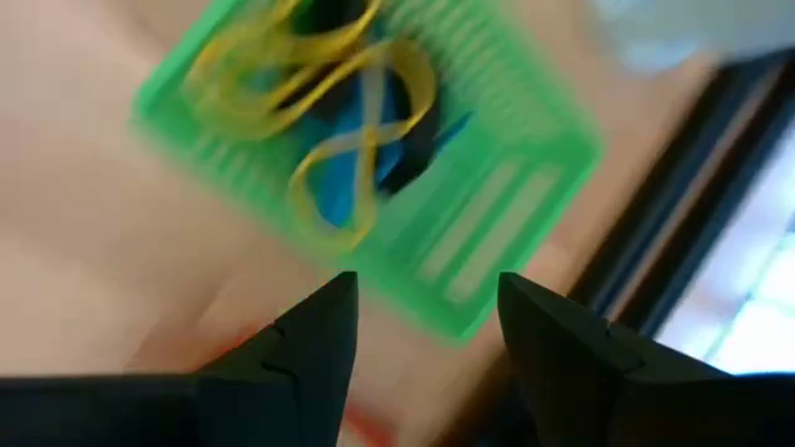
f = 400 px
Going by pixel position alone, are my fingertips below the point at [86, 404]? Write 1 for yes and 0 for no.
0
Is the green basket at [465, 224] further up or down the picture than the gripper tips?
up
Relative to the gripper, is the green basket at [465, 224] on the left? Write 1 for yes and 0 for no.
0
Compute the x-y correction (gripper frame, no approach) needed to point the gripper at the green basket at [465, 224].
right by 2.6 cm / down by 2.0 cm
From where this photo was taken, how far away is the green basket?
21.3 cm
